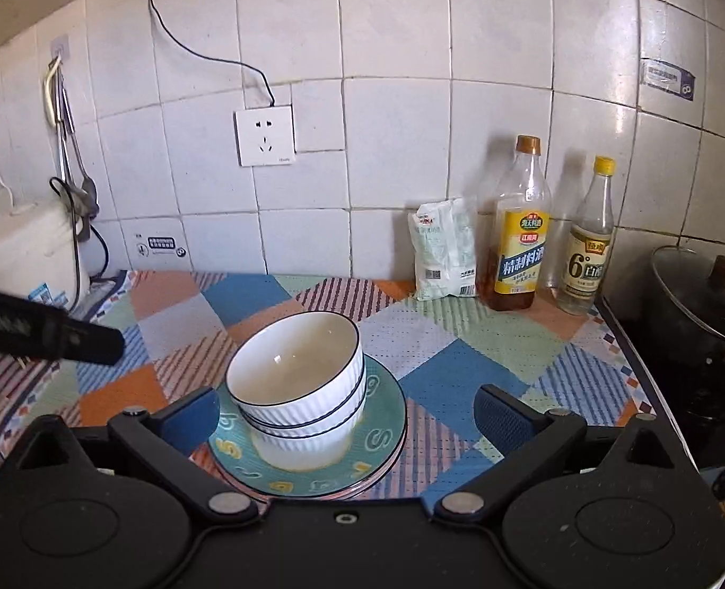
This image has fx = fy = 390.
[request] What's the range from the camera to the point at (85, 46) in inches?
[reply] 17.7 inches
[request] Please determine how far apart the point at (381, 228) and the point at (673, 188) are. Measure in inches.
[reply] 20.3 inches
[request] How far back from the lens is the point at (526, 512) in inches?
[reply] 2.0 inches
[request] Give me the range from the camera to the point at (381, 228). Measure in inches.
[reply] 23.6 inches
[request] What's the camera's distance to the point at (401, 59) in inches?
[reply] 18.1 inches
[request] Depth estimate for the point at (548, 70), please. Measure in inches.
[reply] 17.2 inches
[request] depth from camera for the point at (673, 188)
Measure in inches.
[reply] 19.3 inches
[request] i need the depth for the point at (392, 199)
Measure in inches.
[reply] 22.5 inches
